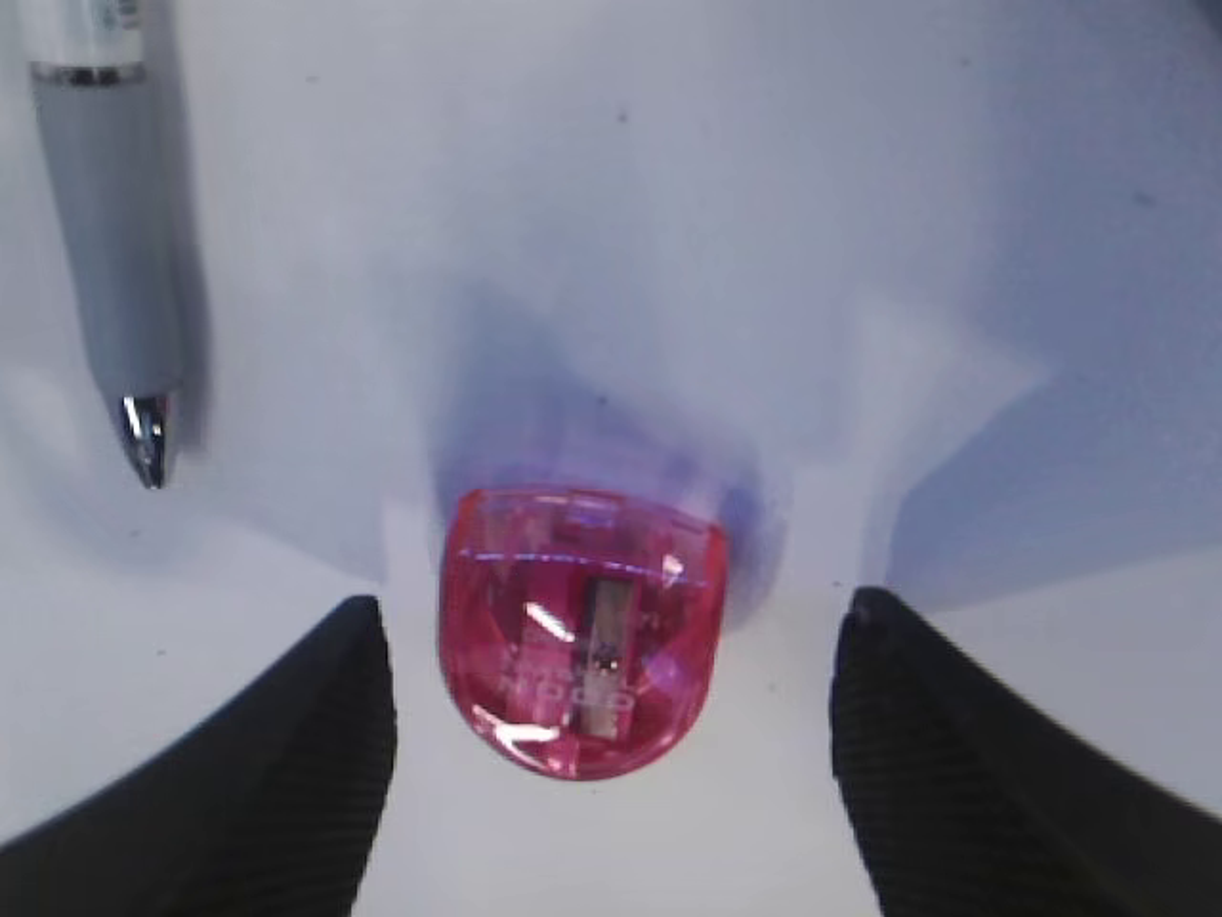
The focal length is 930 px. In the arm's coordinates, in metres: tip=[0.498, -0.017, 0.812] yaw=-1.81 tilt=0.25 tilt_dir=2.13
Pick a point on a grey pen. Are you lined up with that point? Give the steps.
Grey pen: at (83, 42)
Where the gripper would land: (605, 618)
Gap right in the image ≈ -0.060 m
Gap up in the image ≈ 0.065 m
Image right, in the arm's axes = (cos(yaw), sin(yaw)) = (cos(-1.81), sin(-1.81)) = (-0.237, -0.972)
Image up, in the arm's axes = (-sin(yaw), cos(yaw)) = (0.972, -0.237)
Move = gap right × image right + gap up × image up = -0.060 × (-0.237, -0.972) + 0.065 × (0.972, -0.237) = (0.077, 0.043) m
Goal = tip + move = (0.498, -0.017) + (0.077, 0.043) = (0.575, 0.026) m
Length of the move = √(0.077² + 0.043²) = 0.088 m
Lined up (within 0.02 m)? 0.088 ≥ 0.02, so no
